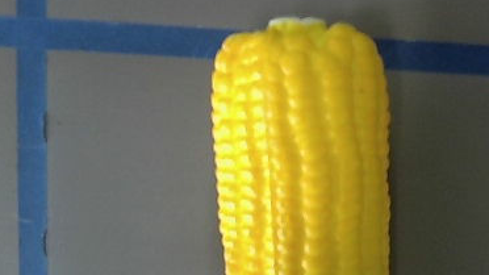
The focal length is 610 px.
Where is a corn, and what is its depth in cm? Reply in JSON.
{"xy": [300, 101], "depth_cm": 16.0}
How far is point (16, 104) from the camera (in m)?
0.201
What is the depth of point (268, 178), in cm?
16.3
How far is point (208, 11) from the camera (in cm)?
19.5
